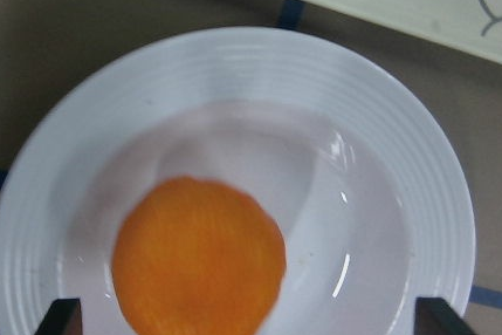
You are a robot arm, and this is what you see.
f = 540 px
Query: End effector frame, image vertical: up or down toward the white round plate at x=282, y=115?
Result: up
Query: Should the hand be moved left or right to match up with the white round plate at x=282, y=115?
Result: right
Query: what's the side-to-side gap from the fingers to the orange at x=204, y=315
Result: 0.011 meters left
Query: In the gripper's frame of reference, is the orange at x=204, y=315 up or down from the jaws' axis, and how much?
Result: 0.033 meters down
